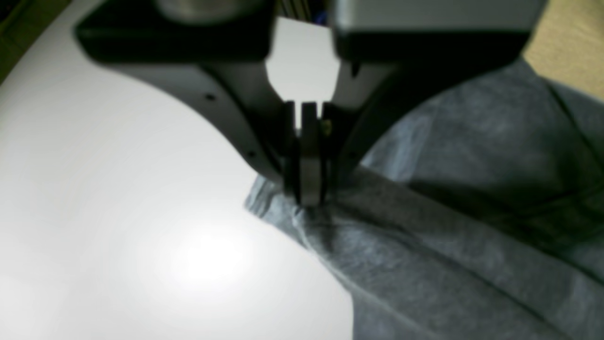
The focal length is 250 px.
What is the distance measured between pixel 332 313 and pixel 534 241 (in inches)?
4.92

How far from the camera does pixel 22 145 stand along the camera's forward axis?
379 millimetres

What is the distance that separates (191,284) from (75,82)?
0.41 m

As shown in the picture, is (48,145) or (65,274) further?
(48,145)

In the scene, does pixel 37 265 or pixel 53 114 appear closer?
pixel 37 265

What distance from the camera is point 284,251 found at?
0.631 feet

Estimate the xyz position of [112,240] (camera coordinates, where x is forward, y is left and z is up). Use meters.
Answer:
(0.247, 0.181, -0.067)

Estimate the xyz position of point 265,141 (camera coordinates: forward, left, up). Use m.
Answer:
(0.080, 0.011, 0.009)

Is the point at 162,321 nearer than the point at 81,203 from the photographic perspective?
Yes

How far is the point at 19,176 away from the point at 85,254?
0.22 meters

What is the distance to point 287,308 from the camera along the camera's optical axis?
0.18 m

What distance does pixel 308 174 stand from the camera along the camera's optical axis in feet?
0.32

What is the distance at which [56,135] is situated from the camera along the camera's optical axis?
35.7 cm

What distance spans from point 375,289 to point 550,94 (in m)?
0.17

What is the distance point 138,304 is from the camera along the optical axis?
0.691 feet

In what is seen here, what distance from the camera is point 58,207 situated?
0.958 feet

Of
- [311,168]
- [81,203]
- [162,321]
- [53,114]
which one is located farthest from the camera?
[53,114]

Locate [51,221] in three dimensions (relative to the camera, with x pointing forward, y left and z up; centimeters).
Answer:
(28.5, 28.1, -5.7)

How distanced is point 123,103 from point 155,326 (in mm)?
280

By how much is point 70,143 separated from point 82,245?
0.16 m

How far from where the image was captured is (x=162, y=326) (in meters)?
0.20

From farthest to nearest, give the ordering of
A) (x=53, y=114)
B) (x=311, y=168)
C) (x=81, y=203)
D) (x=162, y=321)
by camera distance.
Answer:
(x=53, y=114) > (x=81, y=203) > (x=162, y=321) > (x=311, y=168)

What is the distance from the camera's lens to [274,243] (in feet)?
0.65
